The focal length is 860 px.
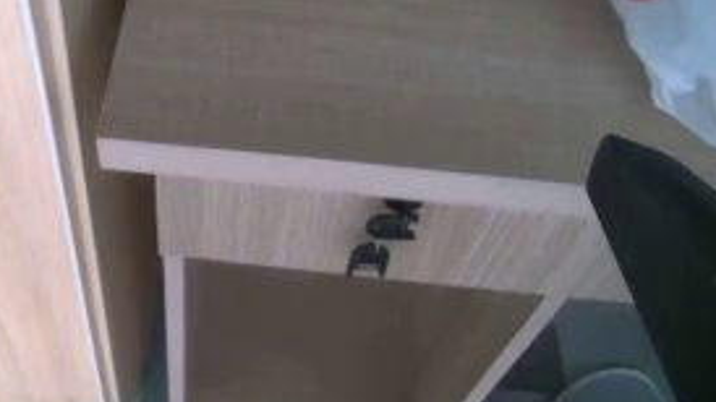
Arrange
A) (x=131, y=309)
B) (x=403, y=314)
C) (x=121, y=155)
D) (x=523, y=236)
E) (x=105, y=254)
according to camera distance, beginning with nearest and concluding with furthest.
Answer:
(x=121, y=155) < (x=523, y=236) < (x=105, y=254) < (x=131, y=309) < (x=403, y=314)

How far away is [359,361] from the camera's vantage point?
3.501ft

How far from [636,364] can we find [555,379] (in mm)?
118

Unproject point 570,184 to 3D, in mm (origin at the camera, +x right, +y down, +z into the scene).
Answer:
(108, -9, 487)

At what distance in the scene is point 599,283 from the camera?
2.001 ft

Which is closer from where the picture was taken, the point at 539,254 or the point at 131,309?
the point at 539,254

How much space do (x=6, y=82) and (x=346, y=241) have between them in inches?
8.97

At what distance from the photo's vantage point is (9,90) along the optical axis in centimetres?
47.8

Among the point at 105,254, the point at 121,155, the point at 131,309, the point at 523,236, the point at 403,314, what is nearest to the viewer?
the point at 121,155

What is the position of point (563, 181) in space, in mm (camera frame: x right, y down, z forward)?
(104, -10, 486)

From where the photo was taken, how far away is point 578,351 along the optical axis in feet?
4.15

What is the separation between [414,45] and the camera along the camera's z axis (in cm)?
52.7

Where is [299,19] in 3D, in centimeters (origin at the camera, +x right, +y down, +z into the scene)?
(-3.6, -10.8, 52.2)

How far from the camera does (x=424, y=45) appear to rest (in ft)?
1.73

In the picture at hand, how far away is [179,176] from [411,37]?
16.1cm

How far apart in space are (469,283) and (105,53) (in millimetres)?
288

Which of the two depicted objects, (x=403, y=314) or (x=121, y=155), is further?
(x=403, y=314)

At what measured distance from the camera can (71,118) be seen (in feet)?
1.67

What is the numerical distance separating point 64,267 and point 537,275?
34.8 cm

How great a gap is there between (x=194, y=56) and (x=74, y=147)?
10.8cm

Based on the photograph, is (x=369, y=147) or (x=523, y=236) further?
(x=523, y=236)

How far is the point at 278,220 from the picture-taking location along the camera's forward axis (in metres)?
0.54

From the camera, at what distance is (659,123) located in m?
0.53
